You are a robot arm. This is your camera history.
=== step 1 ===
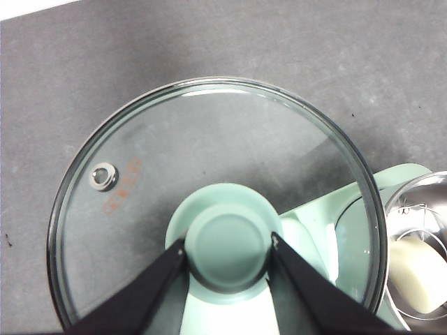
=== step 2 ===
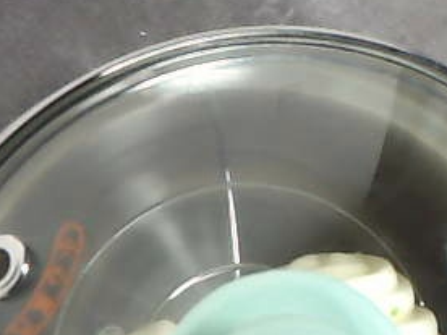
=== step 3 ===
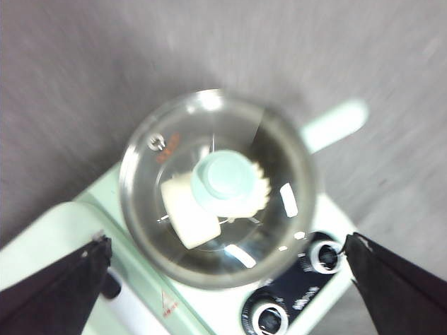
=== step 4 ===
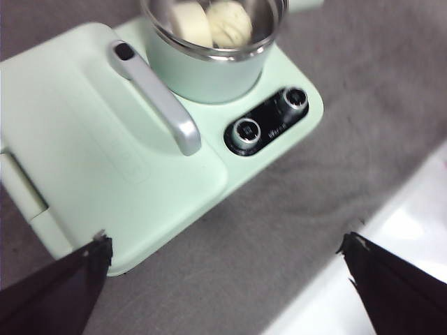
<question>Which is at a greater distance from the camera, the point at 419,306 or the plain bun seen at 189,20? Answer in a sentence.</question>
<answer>The more distant is the plain bun seen at 189,20.</answer>
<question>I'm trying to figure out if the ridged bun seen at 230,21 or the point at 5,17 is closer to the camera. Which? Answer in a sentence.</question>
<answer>It's the ridged bun seen at 230,21.</answer>
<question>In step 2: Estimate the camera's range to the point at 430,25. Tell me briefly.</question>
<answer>320 mm or so.</answer>
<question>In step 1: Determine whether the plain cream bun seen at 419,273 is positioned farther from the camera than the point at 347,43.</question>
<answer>No</answer>
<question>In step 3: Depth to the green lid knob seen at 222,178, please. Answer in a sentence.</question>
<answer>The camera is 210 mm from the green lid knob seen at 222,178.</answer>
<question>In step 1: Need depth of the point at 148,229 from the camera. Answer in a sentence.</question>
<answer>That's 397 mm.</answer>
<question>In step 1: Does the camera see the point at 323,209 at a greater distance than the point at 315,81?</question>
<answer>No</answer>
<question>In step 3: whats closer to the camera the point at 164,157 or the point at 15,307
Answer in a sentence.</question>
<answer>Pretty sure it's the point at 15,307.</answer>
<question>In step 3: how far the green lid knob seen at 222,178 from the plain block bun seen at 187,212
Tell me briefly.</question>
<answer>Approximately 67 mm.</answer>
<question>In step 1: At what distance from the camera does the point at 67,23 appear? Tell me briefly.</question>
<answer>Somewhere near 432 mm.</answer>
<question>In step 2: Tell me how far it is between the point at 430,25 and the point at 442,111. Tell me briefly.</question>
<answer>Approximately 172 mm.</answer>
